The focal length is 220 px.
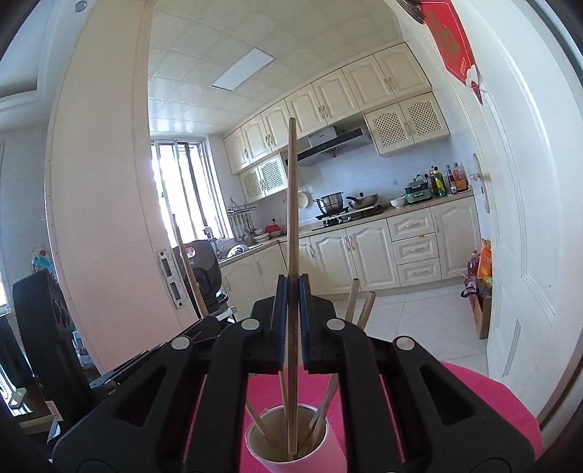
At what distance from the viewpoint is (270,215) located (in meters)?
3.22

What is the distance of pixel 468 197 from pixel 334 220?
4.547ft

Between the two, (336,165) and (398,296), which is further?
(336,165)

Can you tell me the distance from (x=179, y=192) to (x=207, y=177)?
1.574ft

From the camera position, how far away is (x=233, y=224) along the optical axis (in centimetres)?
282.6

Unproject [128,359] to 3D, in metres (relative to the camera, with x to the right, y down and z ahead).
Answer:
(-0.345, 0.284, 0.311)

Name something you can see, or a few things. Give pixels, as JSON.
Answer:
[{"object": "cup", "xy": [328, 462]}, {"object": "upright chopstick", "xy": [292, 204]}]

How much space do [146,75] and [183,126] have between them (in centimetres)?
215.9

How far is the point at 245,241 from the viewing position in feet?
9.46

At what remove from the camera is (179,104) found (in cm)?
182.0

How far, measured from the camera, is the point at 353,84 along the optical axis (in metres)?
1.89

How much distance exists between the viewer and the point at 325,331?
7.7cm

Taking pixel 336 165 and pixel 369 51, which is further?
pixel 336 165

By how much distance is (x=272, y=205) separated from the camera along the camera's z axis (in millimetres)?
3159

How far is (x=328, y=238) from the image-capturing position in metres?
2.23

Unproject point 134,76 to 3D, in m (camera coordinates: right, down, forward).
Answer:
(-0.465, -0.432, 0.424)

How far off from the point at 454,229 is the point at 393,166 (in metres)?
0.96

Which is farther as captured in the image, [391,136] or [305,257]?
[305,257]
